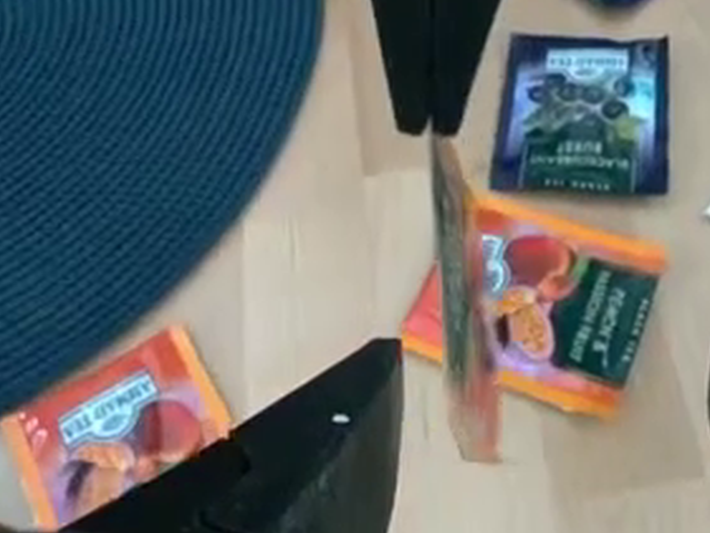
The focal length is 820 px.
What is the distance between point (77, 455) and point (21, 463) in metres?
0.02

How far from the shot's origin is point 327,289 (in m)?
0.29

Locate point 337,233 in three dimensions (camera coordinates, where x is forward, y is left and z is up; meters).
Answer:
(0.302, 0.005, 0.012)

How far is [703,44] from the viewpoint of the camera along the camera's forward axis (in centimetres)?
31.2

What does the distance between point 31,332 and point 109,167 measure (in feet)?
0.23

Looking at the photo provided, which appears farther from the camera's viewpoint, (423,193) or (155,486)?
(423,193)

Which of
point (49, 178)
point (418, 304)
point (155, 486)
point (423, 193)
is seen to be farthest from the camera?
point (49, 178)

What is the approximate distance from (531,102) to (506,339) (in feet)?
0.33

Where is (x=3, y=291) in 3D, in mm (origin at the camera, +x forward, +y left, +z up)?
(314, 125, -9)

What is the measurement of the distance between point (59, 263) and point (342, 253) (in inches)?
4.08

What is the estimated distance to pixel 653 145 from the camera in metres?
0.29

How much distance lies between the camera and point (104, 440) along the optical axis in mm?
278

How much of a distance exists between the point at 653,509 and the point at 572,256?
0.09 metres

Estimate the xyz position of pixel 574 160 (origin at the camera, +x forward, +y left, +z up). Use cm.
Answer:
(29.4, -8.2, 3.9)

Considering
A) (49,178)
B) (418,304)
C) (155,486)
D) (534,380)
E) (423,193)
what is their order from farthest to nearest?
(49,178) → (423,193) → (418,304) → (534,380) → (155,486)

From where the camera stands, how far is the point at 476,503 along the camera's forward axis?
0.818 feet

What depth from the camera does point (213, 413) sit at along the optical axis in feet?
0.91

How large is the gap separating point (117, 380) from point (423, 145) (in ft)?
0.45

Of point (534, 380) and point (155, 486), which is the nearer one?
point (155, 486)

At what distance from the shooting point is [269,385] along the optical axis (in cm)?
28.0

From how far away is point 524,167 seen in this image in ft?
0.98

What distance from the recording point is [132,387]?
0.28 m

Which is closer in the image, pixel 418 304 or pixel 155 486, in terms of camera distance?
pixel 155 486
